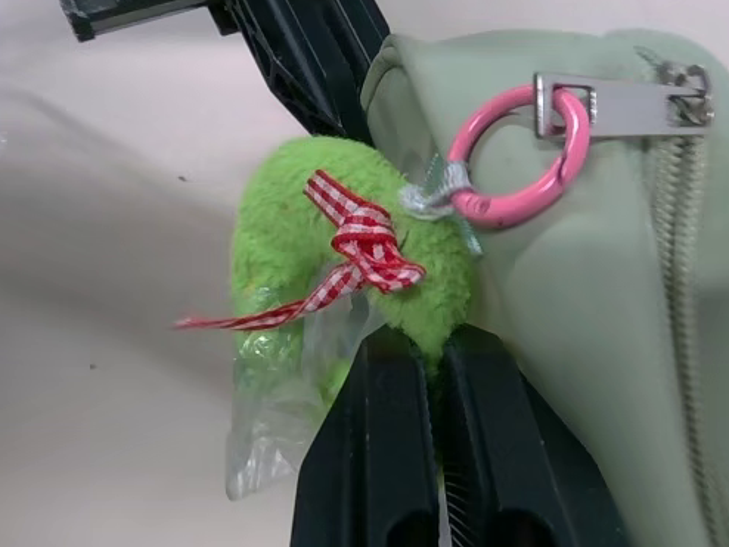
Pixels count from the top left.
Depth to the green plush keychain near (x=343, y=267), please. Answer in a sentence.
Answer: Relative to the camera, the green plush keychain near (x=343, y=267) sits at a depth of 96 millimetres.
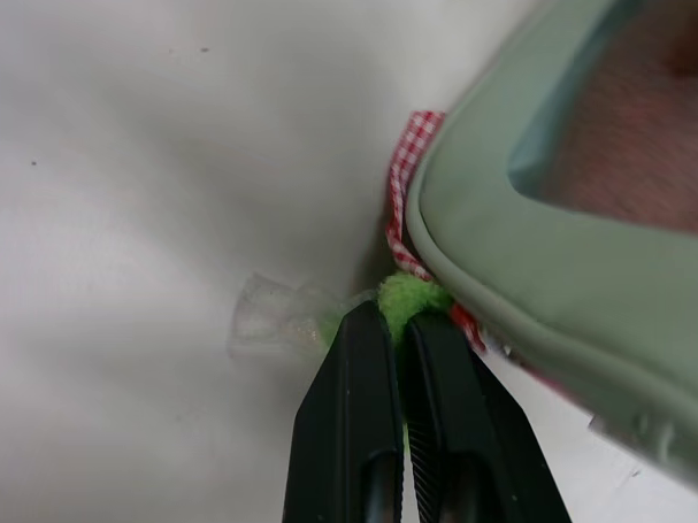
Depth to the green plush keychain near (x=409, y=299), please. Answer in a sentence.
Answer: Relative to the camera, the green plush keychain near (x=409, y=299) sits at a depth of 82 millimetres.
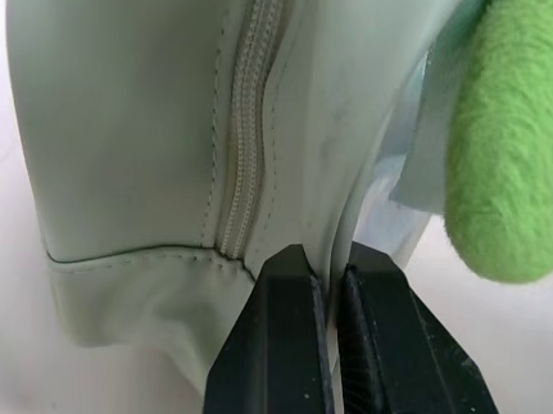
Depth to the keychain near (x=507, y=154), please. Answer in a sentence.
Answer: Relative to the camera, the keychain near (x=507, y=154) sits at a depth of 70 millimetres.
